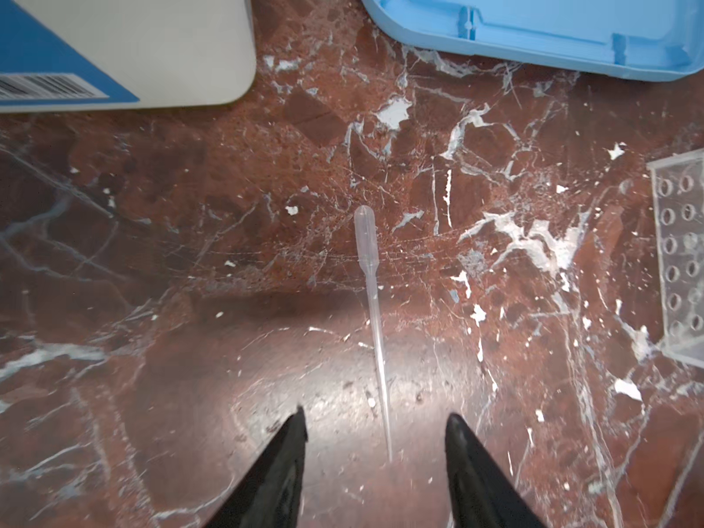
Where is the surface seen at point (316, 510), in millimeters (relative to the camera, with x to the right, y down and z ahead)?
(-20, 135, 176)

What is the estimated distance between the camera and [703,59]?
0.176m

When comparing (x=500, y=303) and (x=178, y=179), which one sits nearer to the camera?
(x=178, y=179)

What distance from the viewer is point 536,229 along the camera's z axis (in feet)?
0.605

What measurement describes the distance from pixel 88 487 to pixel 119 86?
17.9 cm

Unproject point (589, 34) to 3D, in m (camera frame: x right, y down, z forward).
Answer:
(0.150, -0.135, 0.176)

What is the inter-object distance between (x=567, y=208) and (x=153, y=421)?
27.1cm

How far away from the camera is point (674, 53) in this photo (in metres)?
0.184

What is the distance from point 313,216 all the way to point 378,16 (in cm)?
10.3

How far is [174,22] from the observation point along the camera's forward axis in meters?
0.089

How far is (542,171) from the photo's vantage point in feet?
0.599

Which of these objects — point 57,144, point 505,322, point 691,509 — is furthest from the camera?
point 691,509

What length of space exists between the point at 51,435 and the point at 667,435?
1.286ft

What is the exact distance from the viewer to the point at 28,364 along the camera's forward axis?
15.5cm

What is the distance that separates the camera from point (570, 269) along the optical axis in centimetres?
18.9

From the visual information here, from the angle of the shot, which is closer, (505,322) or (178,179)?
(178,179)

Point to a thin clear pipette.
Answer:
[372, 293]

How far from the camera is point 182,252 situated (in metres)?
0.160
